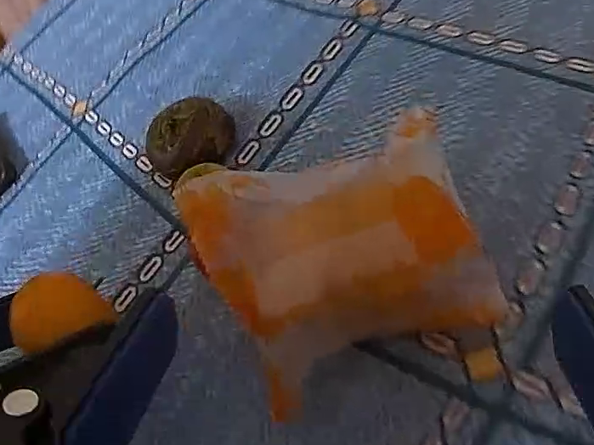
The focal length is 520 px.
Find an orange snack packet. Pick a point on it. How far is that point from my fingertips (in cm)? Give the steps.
Where the fingertips would meet: at (364, 295), depth ≈ 12.9 cm
Orange snack packet: at (347, 250), depth ≈ 13.0 cm
Forward = object depth - fingertip depth = 13.0 - 12.9 = 0.1 cm
Right of the fingertips ≈ -0.4 cm
Down from the fingertips ≈ -1.2 cm
Total distance = √(forward² + right² + down²) = √(0.1² + (-0.4)² + (-1.2)²) = 1.3 cm
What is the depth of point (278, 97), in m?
0.238
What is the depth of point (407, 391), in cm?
14.4
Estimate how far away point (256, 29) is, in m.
0.277
